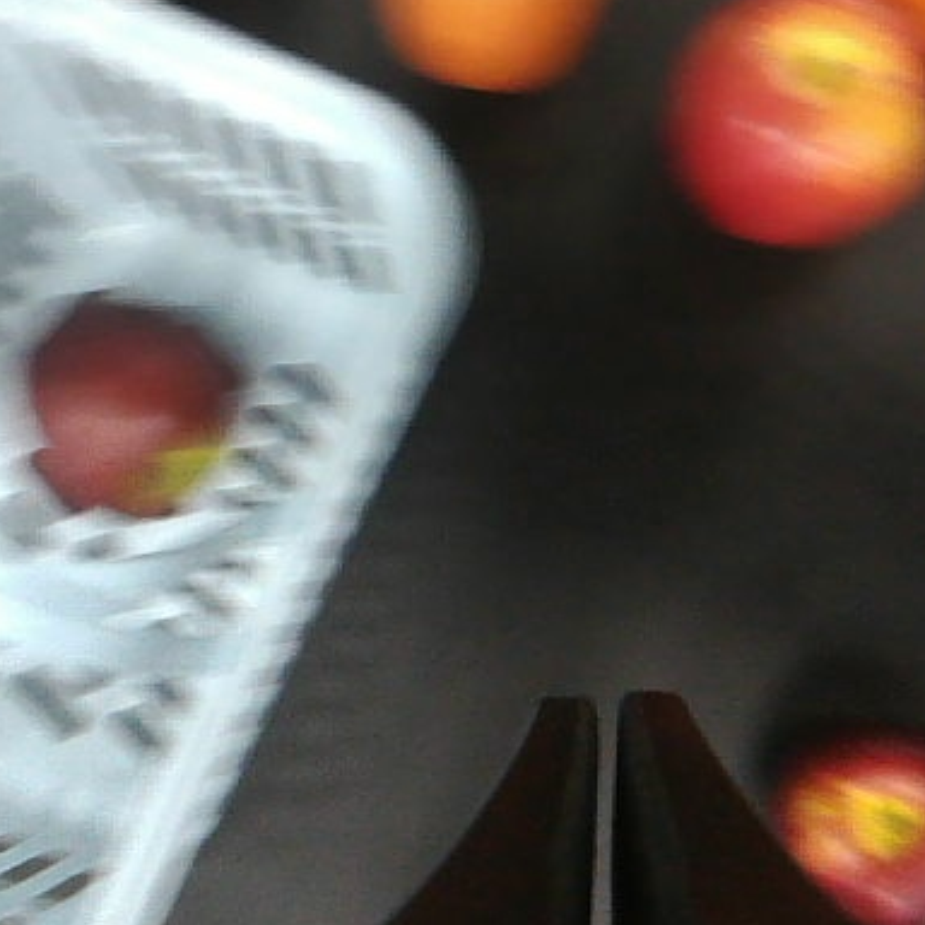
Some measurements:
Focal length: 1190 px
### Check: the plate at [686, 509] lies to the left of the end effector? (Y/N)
Plate not found

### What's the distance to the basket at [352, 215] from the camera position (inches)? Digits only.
14.4

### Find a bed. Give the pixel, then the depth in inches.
No bed in this image

